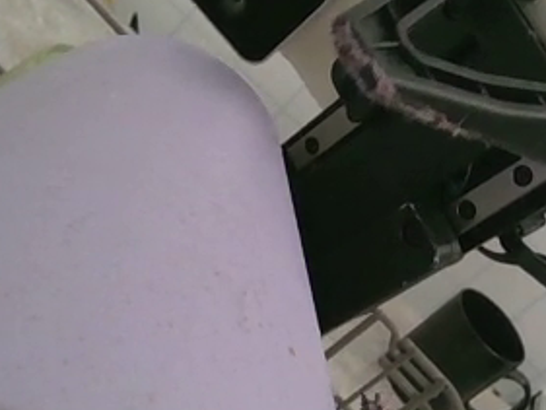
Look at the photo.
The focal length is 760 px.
depth to the spot at (51,259): 0.075 m
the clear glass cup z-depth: Not visible
camera range to the spot at (154,241): 0.085 m
the black mug camera depth: 0.626 m
